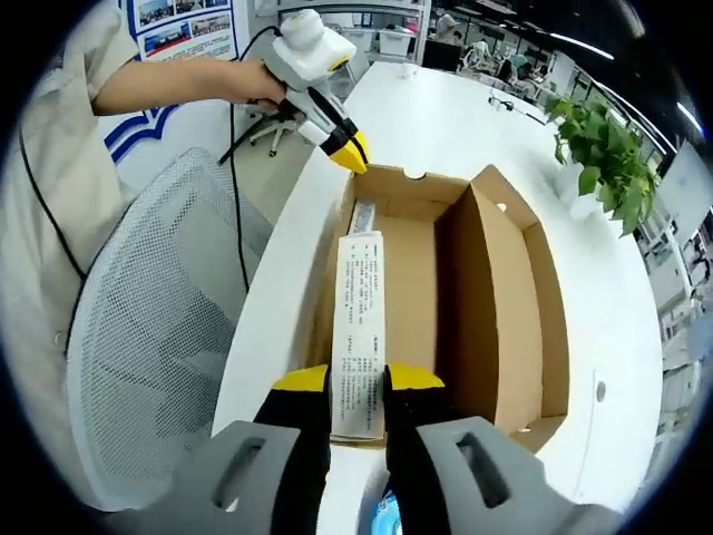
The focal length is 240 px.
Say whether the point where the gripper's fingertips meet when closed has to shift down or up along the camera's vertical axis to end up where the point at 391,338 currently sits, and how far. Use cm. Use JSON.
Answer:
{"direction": "down", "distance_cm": 2.9}

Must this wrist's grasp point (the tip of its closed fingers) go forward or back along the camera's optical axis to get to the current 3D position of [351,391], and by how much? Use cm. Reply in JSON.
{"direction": "back", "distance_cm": 2.0}

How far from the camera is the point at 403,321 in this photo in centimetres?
26.2

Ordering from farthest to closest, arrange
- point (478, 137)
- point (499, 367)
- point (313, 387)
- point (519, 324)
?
point (478, 137)
point (519, 324)
point (499, 367)
point (313, 387)

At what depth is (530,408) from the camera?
167 mm

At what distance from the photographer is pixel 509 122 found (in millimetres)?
652

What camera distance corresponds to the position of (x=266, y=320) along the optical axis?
0.259 meters

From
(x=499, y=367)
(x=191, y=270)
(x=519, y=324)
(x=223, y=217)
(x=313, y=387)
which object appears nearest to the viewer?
(x=313, y=387)

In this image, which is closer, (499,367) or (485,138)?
(499,367)

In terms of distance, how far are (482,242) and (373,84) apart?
846 millimetres

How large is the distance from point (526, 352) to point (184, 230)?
1.332ft

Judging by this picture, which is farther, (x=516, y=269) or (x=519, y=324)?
(x=516, y=269)

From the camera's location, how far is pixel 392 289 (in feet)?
0.930

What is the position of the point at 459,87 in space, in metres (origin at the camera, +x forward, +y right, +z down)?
(0.839, 0.505, -0.871)

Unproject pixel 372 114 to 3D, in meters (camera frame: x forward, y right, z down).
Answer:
(0.545, 0.041, -0.405)

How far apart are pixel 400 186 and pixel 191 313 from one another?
31.3cm

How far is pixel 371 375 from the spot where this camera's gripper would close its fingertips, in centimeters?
1.7

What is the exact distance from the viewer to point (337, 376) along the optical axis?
4.43 inches

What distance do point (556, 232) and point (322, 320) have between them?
0.489m

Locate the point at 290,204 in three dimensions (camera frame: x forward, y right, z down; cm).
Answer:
(35.5, -10.7, -9.4)

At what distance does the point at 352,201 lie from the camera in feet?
0.954

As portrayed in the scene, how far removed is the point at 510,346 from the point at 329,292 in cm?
17.7

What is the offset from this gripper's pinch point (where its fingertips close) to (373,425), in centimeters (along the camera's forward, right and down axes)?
(-2.9, -0.3, 2.7)

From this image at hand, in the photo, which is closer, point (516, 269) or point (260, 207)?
point (516, 269)

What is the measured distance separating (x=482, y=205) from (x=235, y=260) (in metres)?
0.329

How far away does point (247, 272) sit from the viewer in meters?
0.312

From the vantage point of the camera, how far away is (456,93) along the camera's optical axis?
761 millimetres
